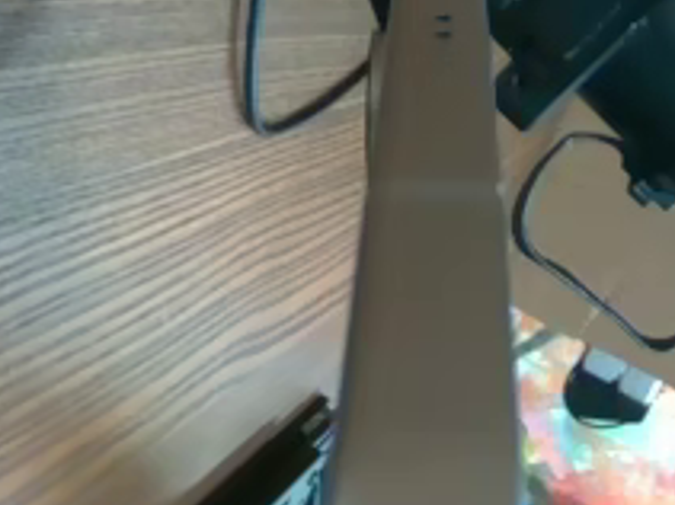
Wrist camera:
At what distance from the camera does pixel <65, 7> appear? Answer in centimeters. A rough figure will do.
23 centimeters
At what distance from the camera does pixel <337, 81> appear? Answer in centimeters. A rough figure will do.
39 centimeters
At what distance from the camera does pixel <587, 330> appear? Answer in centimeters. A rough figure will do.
94 centimeters
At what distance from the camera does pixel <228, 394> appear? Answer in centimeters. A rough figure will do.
47 centimeters
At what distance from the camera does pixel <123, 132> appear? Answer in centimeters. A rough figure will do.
28 centimeters
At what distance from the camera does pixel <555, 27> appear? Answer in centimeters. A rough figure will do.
21 centimeters
